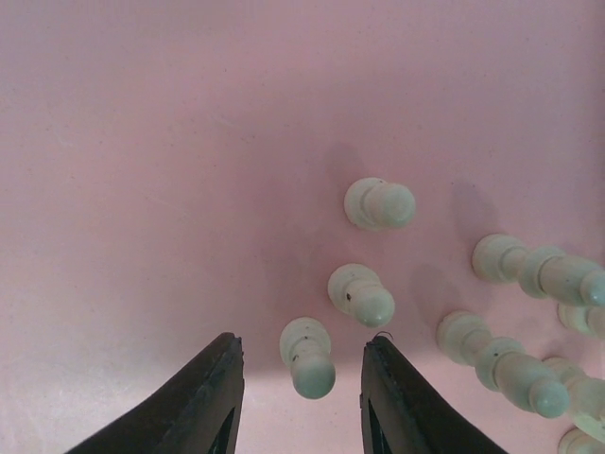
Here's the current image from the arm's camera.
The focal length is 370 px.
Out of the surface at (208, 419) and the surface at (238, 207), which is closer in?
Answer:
The surface at (208, 419)
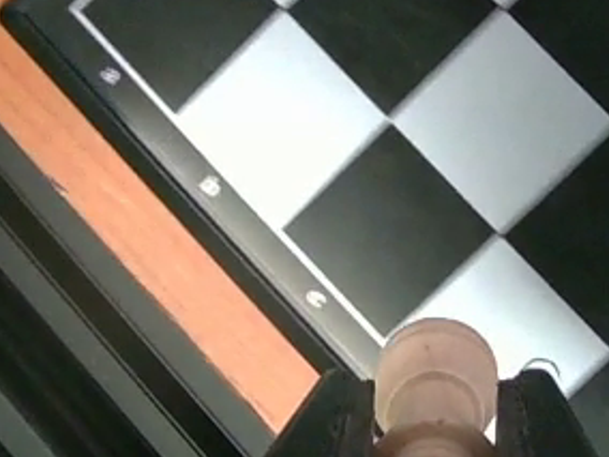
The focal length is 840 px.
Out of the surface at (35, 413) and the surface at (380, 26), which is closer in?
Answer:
The surface at (380, 26)
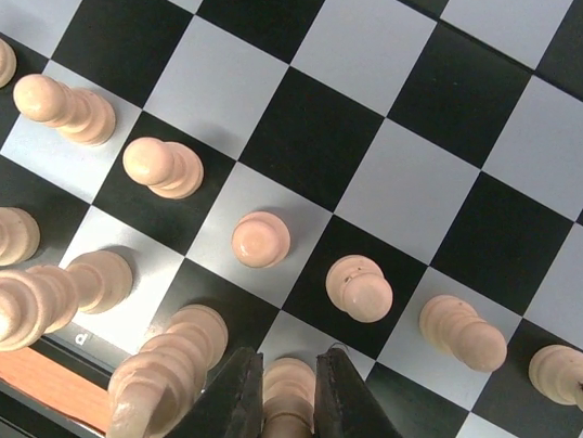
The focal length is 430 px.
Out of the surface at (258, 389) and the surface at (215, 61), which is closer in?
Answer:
The surface at (258, 389)
